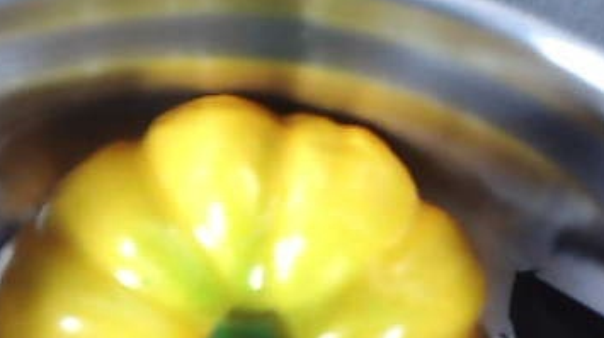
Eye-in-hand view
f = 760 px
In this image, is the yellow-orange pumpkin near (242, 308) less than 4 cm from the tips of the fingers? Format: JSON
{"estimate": true}
